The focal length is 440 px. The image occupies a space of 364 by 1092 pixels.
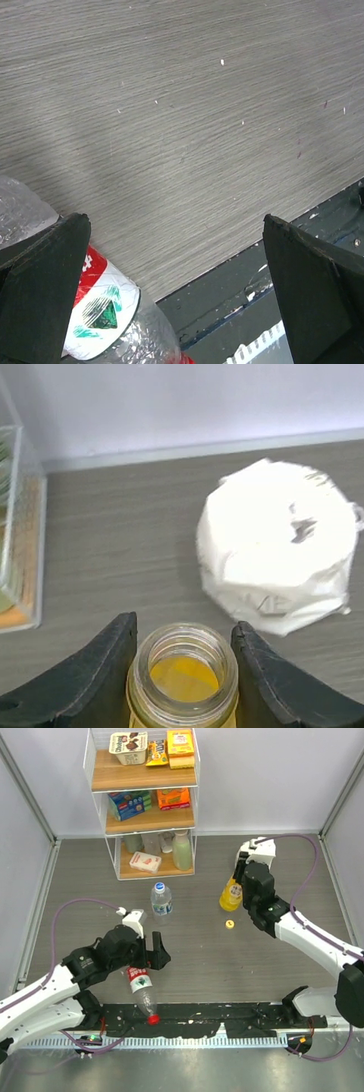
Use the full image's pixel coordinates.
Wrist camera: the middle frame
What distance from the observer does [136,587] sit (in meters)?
0.436

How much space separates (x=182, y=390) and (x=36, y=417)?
0.569 feet

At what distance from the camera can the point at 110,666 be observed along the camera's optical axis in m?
0.099

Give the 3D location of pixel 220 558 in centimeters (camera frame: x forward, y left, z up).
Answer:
(33.7, -2.9, -1.0)

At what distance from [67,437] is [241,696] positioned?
49.2 cm

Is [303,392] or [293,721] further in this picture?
[303,392]

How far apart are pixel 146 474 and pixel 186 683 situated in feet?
1.326

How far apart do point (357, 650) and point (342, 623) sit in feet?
0.096

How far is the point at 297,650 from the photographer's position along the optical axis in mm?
384

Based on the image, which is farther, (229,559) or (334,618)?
(334,618)

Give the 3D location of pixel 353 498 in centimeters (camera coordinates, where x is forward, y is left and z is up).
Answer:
(48.4, -19.1, 5.3)

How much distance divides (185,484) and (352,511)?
21.5 centimetres

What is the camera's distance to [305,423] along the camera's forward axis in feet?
1.827

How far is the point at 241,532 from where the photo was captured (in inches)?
13.26

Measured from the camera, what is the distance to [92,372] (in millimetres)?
483

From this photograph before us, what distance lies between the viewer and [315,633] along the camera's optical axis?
392mm

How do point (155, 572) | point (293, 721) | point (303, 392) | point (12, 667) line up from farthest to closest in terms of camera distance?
1. point (303, 392)
2. point (155, 572)
3. point (12, 667)
4. point (293, 721)

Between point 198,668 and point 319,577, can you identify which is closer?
point 198,668

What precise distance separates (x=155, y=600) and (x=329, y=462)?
270 mm

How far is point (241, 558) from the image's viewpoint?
32.8 cm

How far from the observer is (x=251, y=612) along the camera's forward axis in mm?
364

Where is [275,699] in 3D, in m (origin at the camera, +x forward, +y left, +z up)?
(0.078, -0.017, -0.028)

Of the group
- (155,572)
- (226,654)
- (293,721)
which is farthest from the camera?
(155,572)
